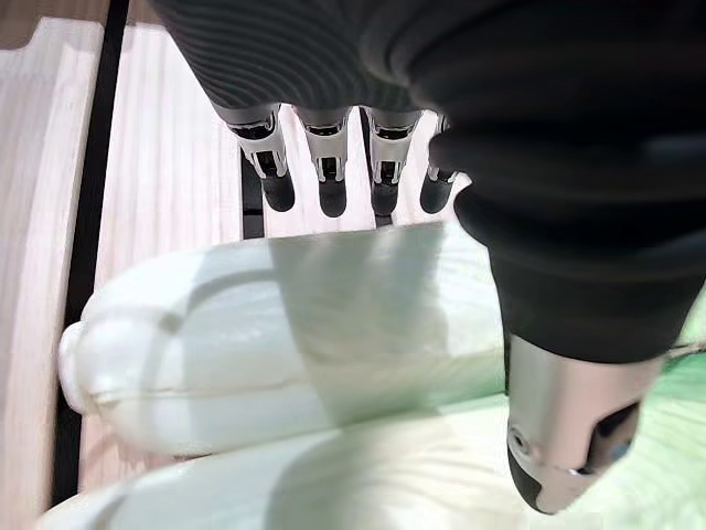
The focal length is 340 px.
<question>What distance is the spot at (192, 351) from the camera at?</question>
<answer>10.2 cm.</answer>
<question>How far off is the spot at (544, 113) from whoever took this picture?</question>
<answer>4.4 cm.</answer>
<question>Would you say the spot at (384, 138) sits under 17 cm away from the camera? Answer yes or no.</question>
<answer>Yes.</answer>
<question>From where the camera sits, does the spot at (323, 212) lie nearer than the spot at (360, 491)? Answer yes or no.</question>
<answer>No.</answer>
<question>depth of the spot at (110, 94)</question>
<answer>18.4 cm.</answer>
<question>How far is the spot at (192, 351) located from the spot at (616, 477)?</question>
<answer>12.6 cm.</answer>
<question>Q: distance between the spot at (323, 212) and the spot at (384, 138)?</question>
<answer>6.7 cm.</answer>
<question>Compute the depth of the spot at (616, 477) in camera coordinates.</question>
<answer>9.6 cm.</answer>
